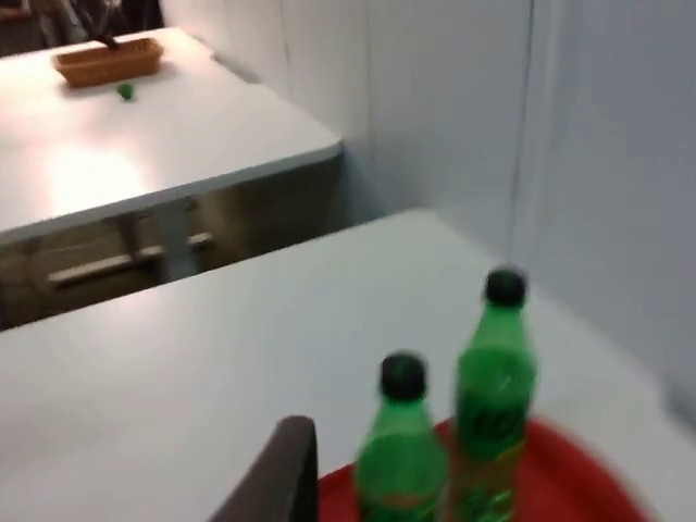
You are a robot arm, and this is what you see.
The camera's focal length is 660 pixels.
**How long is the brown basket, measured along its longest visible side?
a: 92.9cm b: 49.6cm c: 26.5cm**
c: 26.5cm

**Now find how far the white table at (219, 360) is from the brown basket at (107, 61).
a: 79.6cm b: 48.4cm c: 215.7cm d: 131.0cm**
d: 131.0cm

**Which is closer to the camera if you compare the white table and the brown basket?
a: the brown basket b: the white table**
b: the white table

